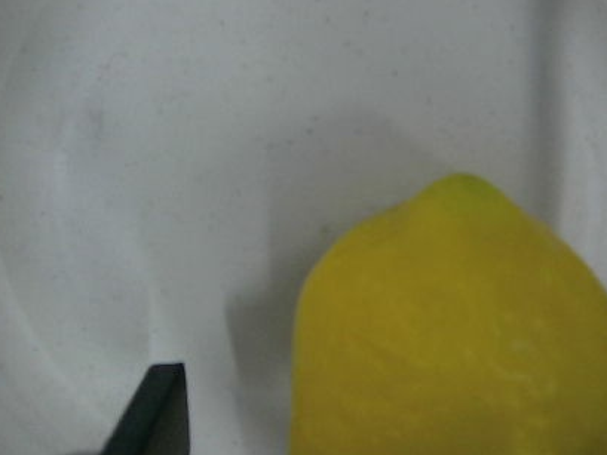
What is the two-direction offset between the gripper axis and the lemon in centimetres? Format: JSON Positive means right and down.
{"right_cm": 0.5, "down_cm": -3.3}

